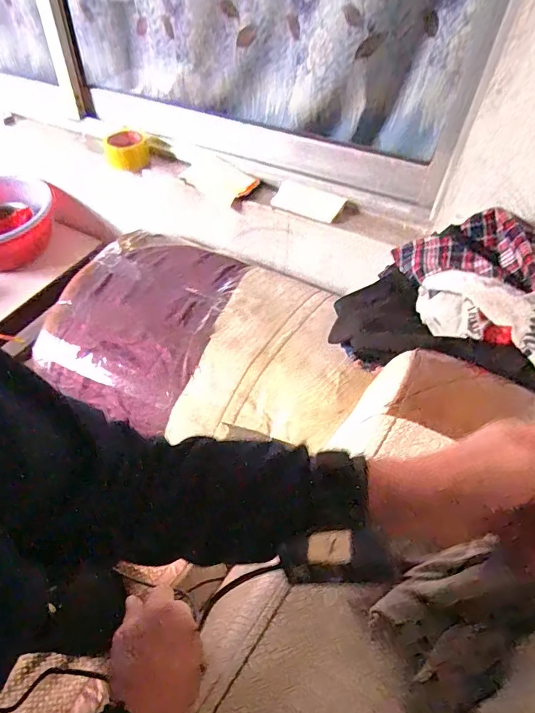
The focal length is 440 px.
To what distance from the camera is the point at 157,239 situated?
1.072 metres

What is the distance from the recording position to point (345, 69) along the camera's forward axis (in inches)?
36.91

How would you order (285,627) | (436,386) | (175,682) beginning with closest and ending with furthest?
(175,682)
(285,627)
(436,386)

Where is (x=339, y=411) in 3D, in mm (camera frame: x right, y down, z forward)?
(112, 106, 776)

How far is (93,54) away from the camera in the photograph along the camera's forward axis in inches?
50.84

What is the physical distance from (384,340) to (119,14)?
108.6 cm

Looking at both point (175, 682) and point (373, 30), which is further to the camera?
point (373, 30)

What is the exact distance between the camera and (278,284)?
98.4cm

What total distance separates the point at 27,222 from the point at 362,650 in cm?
127.7

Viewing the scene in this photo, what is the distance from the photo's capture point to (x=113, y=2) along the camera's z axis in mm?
1206

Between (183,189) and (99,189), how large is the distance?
0.841 feet

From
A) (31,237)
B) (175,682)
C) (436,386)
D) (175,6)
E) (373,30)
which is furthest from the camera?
(31,237)

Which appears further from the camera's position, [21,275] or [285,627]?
[21,275]

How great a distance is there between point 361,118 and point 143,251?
49.6 centimetres

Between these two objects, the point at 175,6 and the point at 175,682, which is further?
the point at 175,6

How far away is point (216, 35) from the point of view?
1023mm

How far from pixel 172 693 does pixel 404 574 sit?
214 mm

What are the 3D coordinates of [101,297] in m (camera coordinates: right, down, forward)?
(-0.359, -0.111, 0.938)

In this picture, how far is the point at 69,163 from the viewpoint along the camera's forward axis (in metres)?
1.243

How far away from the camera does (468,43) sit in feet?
2.806

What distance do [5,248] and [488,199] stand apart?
1.087 m

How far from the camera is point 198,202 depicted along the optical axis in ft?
3.840

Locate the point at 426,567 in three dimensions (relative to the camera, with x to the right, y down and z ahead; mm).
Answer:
(125, 175, 353)
